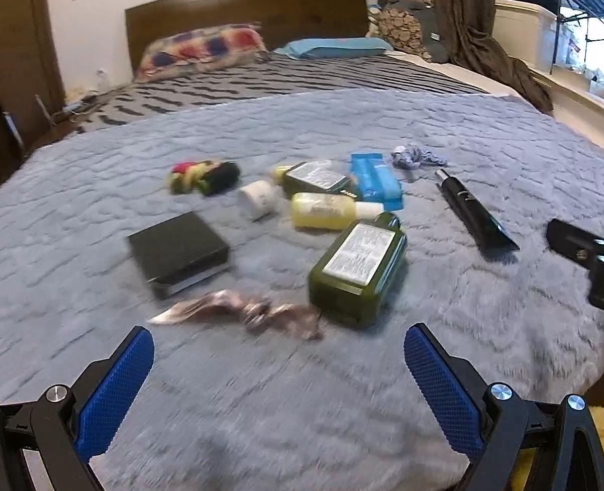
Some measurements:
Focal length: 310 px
Operator: What depth does the camera see the white cap at (259,200) at?
A) 11.1 inches
B) 5.7 inches
C) 2.9 inches
Robot: A)
Operator: What distance separates the black tube at (475,211) from the camera?
A) 21.7 inches
B) 4.7 inches
C) 10.1 inches
D) 46.5 inches
Robot: C)
Operator: Let me check the distance from the black box at (178,254) to the blue packet at (374,176).
A) 8.3 inches
B) 14.0 inches
Robot: A)
Operator: How far into the scene is the crumpled foil wrapper at (241,312), counting from the camera?
A) 12.4 inches
B) 19.3 inches
C) 8.0 inches
Robot: C)
Operator: What's the difference between how far the small green bottle at (314,176) is and how far the grey bedspread at (261,410) is from the camera?
A) 12.7 inches
B) 6.0 inches
Robot: B)
Operator: how far away is the black tube at (475,211) from the white cap at (259,200)
A) 8.0 inches
B) 0.9 inches
C) 3.8 inches
D) 1.8 inches
Robot: A)
